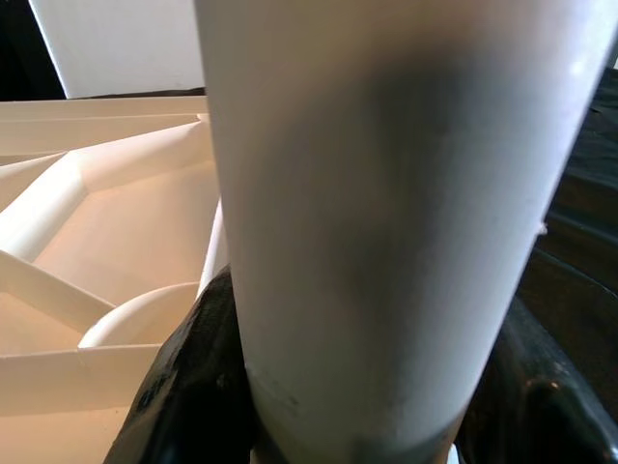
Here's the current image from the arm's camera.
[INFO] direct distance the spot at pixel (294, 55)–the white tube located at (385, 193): 0.019 m
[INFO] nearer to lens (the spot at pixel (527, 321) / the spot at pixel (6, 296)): the spot at pixel (527, 321)
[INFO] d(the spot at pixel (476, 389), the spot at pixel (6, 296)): 0.186 m
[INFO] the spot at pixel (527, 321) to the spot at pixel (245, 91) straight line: 0.056 m
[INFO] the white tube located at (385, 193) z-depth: 0.047 m
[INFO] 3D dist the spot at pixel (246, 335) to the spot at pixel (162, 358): 0.015 m
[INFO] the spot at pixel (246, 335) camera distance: 0.059 m
